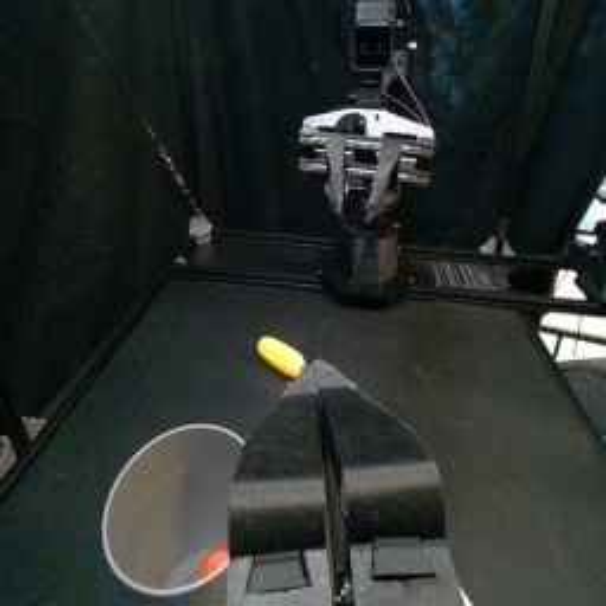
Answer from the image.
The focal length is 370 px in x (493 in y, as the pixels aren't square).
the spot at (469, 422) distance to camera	52.3 cm
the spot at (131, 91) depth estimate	77.5 cm
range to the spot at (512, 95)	87.1 cm
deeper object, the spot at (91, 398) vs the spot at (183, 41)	the spot at (183, 41)
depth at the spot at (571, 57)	84.1 cm
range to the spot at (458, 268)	88.0 cm
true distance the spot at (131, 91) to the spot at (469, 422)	79.7 cm
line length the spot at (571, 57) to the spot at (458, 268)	43.7 cm
